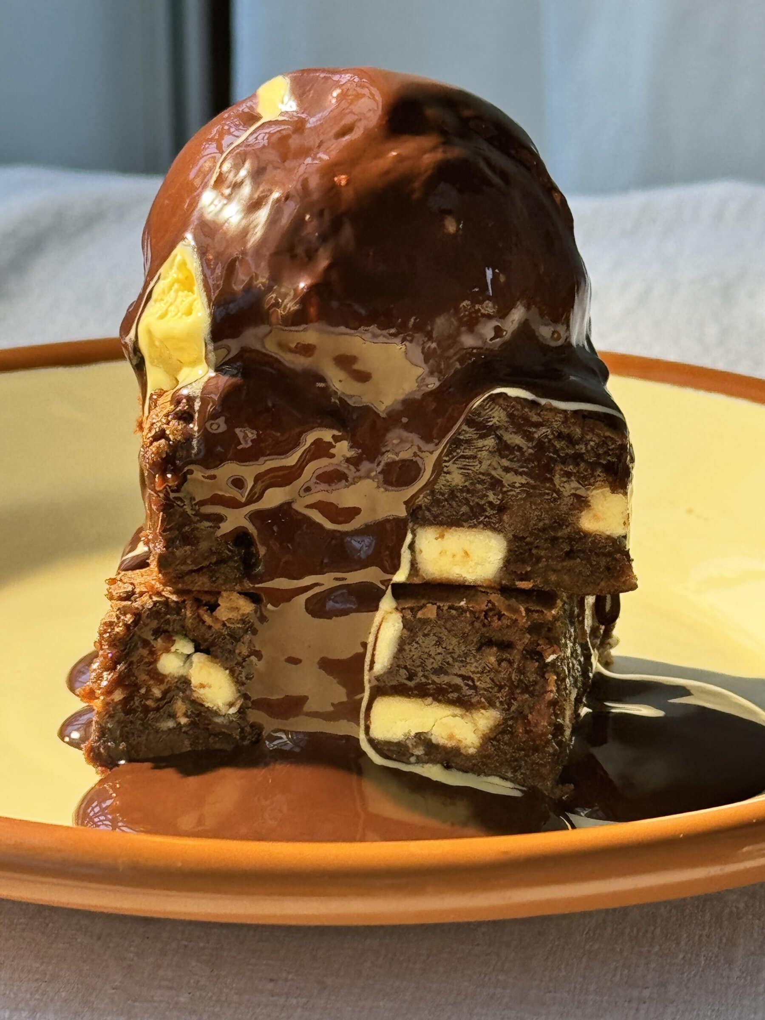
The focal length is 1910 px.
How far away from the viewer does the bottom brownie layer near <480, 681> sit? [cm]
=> About 26.2 centimetres.
